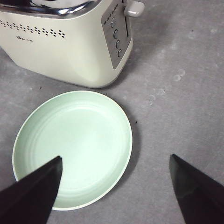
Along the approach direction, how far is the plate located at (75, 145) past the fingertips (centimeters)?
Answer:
21.3cm forward.
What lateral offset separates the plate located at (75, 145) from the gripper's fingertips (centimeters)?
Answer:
It's 7.0cm to the left.
